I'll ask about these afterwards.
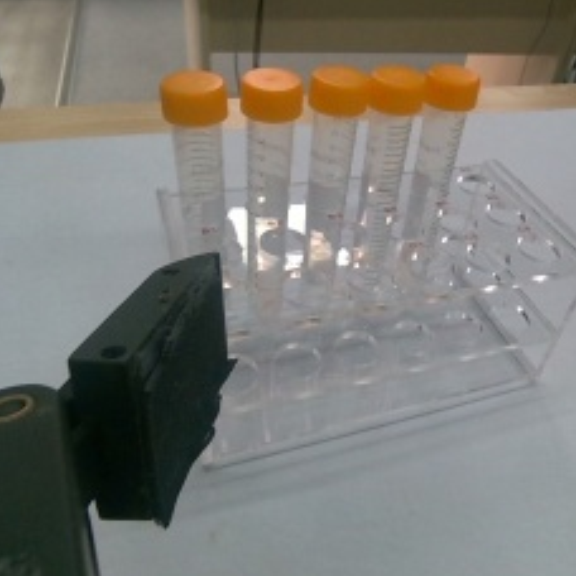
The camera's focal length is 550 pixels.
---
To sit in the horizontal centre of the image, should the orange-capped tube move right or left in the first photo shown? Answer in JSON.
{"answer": "right"}
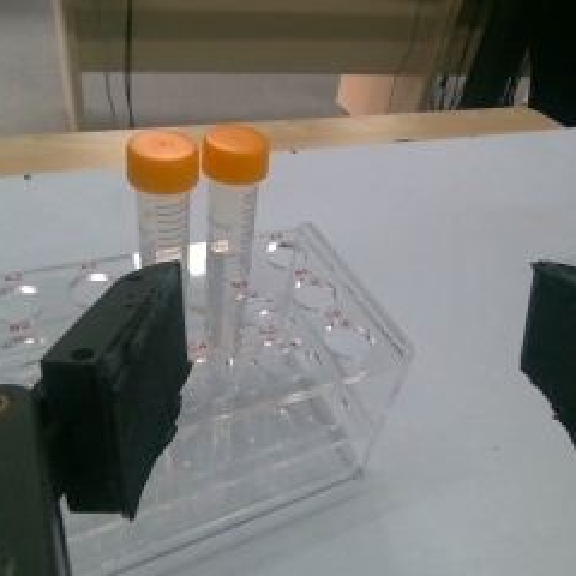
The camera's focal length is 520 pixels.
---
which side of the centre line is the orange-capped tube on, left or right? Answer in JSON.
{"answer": "left"}
